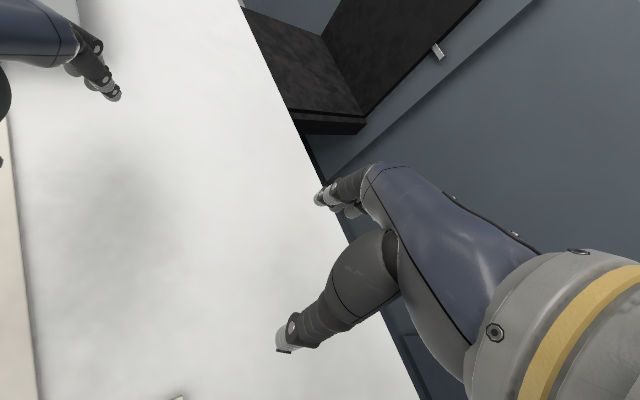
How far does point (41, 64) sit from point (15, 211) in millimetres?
194

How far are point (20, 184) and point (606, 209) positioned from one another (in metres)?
1.192

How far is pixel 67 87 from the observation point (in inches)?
12.81

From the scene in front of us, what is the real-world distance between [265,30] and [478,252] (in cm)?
120.7

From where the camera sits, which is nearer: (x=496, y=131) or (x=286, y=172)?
(x=286, y=172)

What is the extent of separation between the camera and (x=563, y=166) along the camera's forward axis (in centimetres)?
72.0

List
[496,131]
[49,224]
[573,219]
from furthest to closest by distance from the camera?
[496,131]
[573,219]
[49,224]

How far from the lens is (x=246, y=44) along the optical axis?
1.897 feet

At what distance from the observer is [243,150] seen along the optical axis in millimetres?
437

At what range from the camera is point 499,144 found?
2.710ft

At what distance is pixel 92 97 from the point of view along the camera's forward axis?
1.106 ft

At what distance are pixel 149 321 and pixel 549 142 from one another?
3.439 ft

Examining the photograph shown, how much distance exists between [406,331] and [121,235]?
52.36 inches

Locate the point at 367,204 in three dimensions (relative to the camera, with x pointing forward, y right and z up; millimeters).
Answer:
(124, 24, -2)

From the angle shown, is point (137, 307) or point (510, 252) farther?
point (137, 307)

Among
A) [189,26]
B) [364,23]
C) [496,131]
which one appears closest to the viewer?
[189,26]

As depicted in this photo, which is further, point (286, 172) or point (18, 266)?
point (286, 172)

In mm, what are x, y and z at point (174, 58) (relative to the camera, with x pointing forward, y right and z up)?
(444, -267, 260)

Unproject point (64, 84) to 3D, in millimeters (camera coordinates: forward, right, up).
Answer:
(325, -344, 155)

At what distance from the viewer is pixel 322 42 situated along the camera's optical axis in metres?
1.240

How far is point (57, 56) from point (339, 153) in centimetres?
122.5

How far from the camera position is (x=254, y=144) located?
457 millimetres

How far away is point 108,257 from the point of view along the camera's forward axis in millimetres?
272
